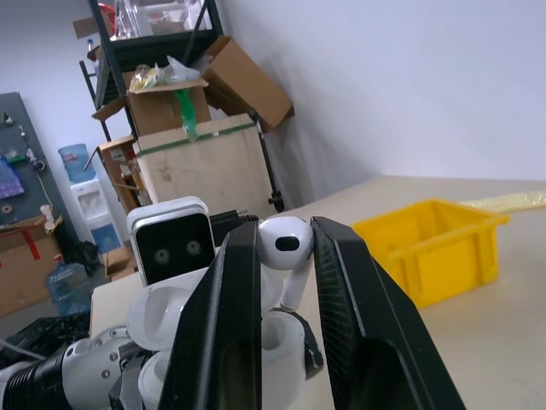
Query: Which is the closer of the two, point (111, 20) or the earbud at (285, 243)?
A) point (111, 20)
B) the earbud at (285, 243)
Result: B)
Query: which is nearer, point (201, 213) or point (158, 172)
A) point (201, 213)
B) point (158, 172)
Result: A)
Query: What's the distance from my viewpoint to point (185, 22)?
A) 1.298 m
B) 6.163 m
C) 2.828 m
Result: A)
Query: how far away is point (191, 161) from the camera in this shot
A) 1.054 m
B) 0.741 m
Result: A)
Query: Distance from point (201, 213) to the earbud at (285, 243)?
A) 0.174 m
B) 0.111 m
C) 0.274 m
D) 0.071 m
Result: B)
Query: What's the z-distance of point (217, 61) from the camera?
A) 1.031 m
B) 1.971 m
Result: A)
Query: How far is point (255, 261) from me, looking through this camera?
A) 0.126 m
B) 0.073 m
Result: B)
